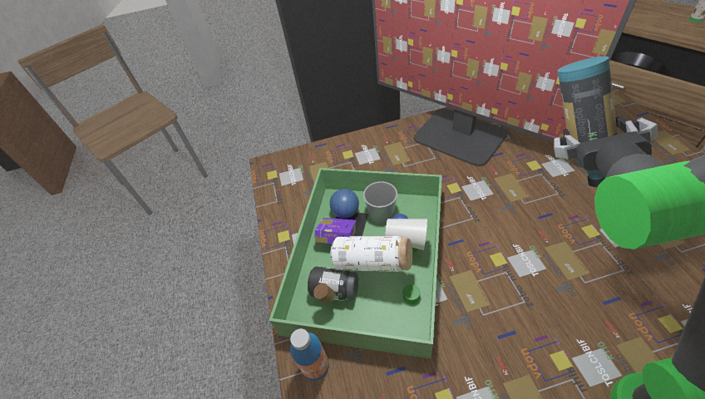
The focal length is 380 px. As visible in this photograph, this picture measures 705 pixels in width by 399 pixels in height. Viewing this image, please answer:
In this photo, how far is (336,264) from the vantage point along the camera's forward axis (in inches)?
29.91

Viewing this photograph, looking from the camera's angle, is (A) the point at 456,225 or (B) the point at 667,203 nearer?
(B) the point at 667,203

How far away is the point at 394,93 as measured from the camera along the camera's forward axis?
1902mm

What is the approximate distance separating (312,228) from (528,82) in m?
0.593

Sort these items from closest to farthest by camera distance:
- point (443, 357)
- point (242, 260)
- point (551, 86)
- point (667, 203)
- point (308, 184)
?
point (667, 203) → point (443, 357) → point (551, 86) → point (308, 184) → point (242, 260)

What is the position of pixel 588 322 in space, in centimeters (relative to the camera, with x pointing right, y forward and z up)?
(44.5, 72.5, -23.1)

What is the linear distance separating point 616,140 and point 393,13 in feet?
2.151

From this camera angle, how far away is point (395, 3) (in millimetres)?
935

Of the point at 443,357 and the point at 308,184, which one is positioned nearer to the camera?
the point at 443,357

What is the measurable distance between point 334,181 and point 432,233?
281 mm

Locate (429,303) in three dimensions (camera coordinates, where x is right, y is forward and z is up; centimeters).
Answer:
(15.6, 77.9, -21.2)

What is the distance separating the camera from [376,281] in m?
0.824

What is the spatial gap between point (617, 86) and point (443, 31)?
3.207 ft

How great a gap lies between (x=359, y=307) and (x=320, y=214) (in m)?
0.267

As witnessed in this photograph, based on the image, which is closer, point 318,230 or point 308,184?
point 318,230

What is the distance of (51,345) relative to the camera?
1765 mm

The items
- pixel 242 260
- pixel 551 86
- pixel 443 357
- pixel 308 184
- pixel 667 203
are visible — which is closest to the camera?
pixel 667 203

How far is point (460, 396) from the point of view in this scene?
0.668m

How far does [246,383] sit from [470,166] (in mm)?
1246

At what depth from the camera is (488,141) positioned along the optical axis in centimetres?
105.4

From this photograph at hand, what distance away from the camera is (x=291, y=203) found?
99.9 centimetres

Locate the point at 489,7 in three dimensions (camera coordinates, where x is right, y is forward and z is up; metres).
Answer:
(0.286, 0.802, 0.400)

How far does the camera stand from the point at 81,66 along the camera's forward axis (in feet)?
6.455
